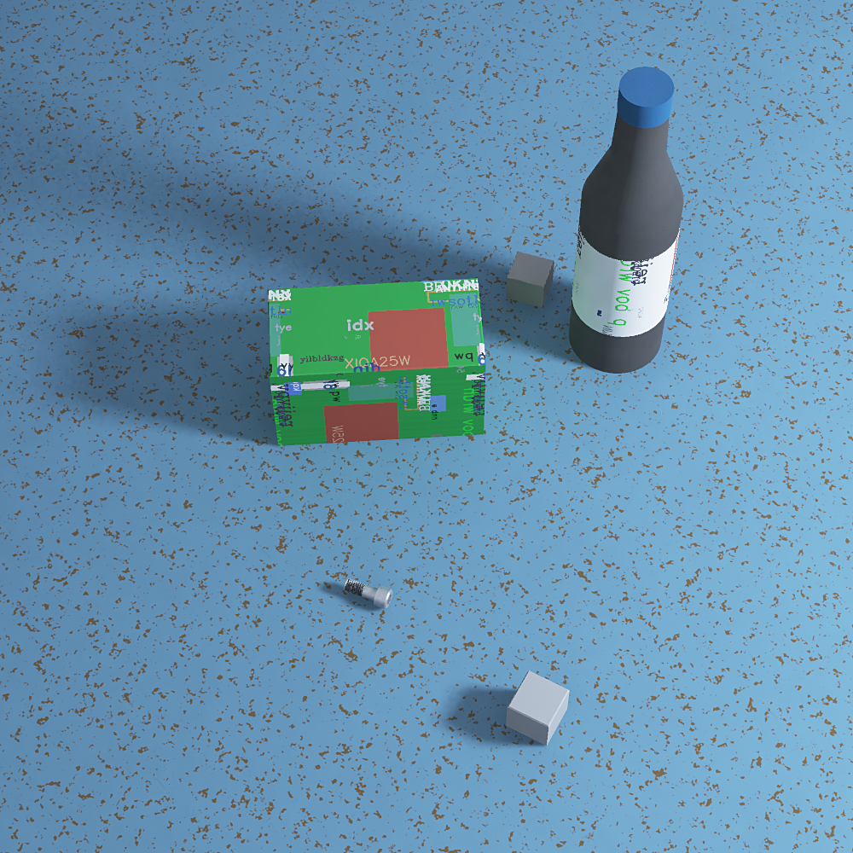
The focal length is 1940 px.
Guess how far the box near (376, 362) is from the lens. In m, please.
1.151 m
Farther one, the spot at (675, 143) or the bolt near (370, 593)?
The spot at (675, 143)
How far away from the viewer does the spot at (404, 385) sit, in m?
1.162 m
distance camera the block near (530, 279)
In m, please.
1.252 m
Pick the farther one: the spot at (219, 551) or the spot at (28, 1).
The spot at (28, 1)
